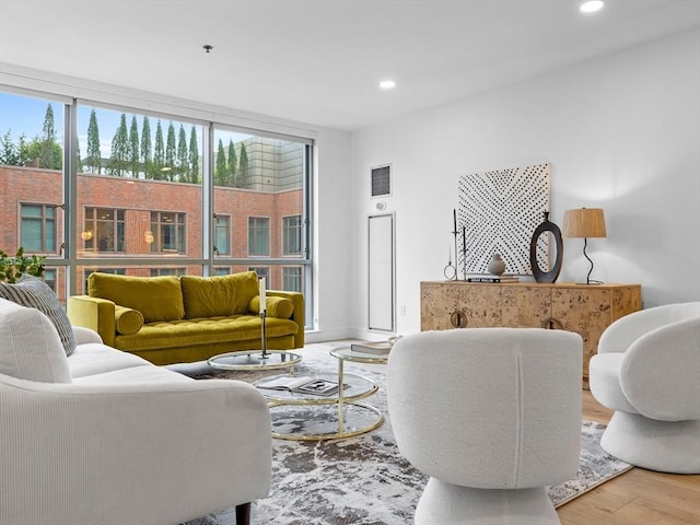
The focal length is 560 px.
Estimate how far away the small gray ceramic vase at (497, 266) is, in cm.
490.2
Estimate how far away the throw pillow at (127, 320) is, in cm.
392.2
